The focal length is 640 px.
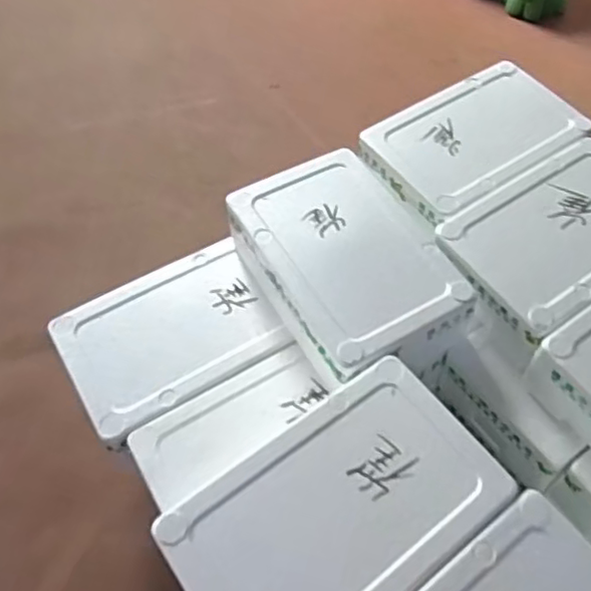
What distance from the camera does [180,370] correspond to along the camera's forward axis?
3.822ft

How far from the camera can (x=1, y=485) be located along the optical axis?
1.506 m

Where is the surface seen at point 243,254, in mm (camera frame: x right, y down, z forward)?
(-98, -80, 1243)

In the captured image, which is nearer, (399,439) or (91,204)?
(399,439)

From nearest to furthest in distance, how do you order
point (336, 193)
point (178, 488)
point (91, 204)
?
1. point (178, 488)
2. point (336, 193)
3. point (91, 204)

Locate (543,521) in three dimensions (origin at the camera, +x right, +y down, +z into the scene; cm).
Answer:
(33.1, 30.1, 84.2)

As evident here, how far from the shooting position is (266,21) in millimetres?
2346

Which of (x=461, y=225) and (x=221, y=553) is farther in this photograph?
(x=461, y=225)

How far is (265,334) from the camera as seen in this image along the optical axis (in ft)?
3.884

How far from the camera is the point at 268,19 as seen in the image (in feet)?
7.760

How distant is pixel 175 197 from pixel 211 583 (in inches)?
55.94

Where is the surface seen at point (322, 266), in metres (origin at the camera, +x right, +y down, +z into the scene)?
(0.047, -0.050, 1.084)

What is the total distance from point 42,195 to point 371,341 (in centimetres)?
147.6

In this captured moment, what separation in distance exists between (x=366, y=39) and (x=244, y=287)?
1.524m

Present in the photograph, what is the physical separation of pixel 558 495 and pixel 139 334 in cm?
79.2

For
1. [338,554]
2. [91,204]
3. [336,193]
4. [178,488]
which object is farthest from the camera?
[91,204]

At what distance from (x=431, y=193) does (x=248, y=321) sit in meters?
0.423

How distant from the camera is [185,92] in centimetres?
227.5

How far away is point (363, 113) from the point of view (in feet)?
6.359

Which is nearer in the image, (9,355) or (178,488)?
(178,488)

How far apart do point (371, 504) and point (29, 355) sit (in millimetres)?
1132

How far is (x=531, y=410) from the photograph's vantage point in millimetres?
1070

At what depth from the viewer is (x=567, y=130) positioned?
1.237 meters
